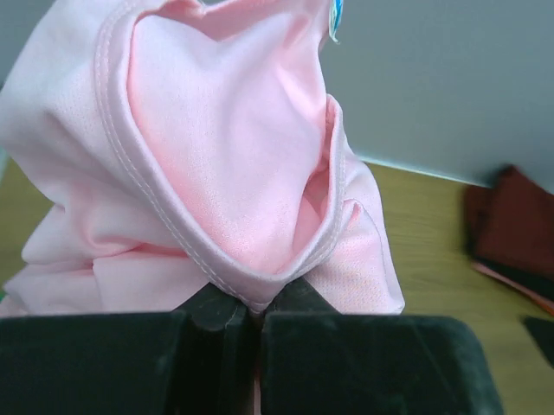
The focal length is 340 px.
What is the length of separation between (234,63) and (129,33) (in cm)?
3.8

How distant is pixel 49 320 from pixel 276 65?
0.144m

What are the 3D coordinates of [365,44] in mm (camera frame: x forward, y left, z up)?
(455, -117, 227)

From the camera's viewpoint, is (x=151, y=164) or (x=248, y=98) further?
(x=248, y=98)

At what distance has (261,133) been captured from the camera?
0.130 m

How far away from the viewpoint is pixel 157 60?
0.362 feet

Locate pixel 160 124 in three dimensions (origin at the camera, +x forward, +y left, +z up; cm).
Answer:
(10.6, 3.7, 2.7)

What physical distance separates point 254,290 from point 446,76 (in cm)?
54.2

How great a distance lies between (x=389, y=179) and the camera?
70.6 cm

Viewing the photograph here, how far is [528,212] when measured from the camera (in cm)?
68.9

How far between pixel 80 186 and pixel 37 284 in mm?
56

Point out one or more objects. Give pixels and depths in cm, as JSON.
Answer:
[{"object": "pink t-shirt", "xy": [226, 173], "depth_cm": 11.1}]

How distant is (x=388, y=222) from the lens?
0.662 metres

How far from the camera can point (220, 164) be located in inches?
4.35

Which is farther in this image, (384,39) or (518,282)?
(518,282)

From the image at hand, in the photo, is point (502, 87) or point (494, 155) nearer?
point (502, 87)

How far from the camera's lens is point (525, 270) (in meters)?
0.646

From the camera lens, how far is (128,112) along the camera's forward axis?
3.87 inches
